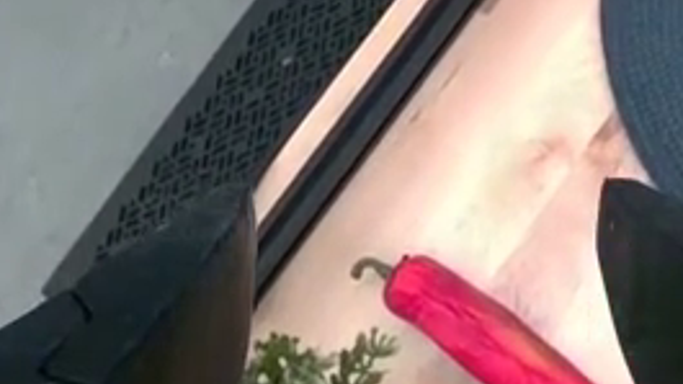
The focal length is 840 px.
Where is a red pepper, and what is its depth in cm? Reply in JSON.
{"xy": [496, 354], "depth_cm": 38.2}
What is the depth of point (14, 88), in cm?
167.3
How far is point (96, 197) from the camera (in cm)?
151.7
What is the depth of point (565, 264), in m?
0.416
